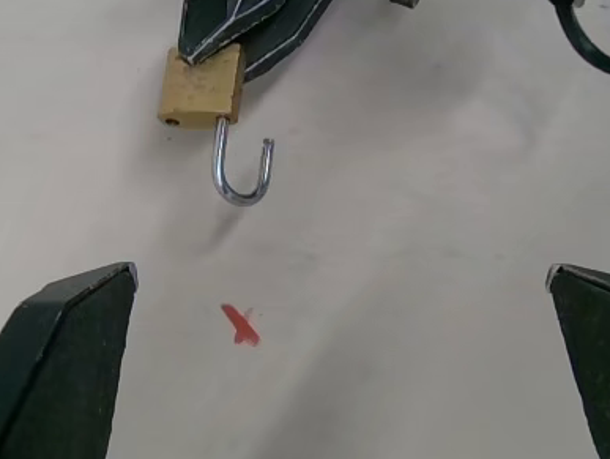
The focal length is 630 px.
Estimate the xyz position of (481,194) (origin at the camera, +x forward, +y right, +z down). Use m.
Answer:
(0.224, 0.063, -0.012)

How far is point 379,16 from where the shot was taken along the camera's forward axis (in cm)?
25.1

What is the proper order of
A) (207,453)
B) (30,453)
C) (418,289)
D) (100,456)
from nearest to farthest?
(30,453) < (100,456) < (207,453) < (418,289)

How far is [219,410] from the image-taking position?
174 mm

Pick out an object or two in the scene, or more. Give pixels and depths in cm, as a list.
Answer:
- padlock (202, 85): 17.1 cm

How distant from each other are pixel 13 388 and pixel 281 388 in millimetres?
123

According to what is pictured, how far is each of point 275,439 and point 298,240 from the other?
63 millimetres

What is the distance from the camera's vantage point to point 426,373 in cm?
19.0

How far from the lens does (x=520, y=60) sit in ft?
0.845

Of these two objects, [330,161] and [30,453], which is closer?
[30,453]

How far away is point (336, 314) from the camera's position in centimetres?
19.4

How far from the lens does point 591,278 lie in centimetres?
9.0

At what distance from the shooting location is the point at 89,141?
0.659ft

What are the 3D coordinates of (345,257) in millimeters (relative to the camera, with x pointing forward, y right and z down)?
(203, 13, 9)

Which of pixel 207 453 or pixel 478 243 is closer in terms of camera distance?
pixel 207 453

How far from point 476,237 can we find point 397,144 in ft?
0.143

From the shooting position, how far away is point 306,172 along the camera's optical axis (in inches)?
8.40
